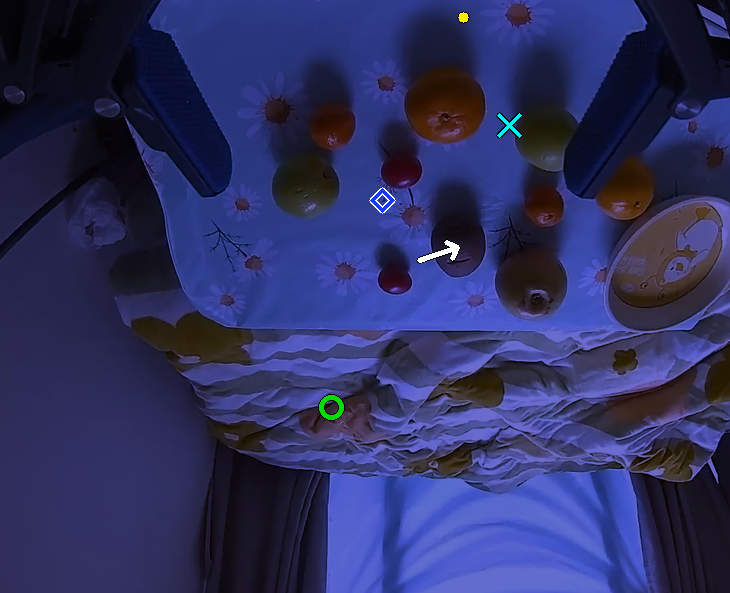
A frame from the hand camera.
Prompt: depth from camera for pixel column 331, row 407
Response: 0.959 m

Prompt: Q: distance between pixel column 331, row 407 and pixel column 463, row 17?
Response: 0.889 m

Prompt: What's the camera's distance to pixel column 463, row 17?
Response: 0.226 m

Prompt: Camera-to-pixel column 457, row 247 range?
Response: 0.337 m

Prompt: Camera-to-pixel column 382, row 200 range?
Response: 0.349 m

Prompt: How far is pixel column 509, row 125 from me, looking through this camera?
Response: 0.285 m

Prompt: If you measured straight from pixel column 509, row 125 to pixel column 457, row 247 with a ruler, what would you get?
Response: 0.116 m

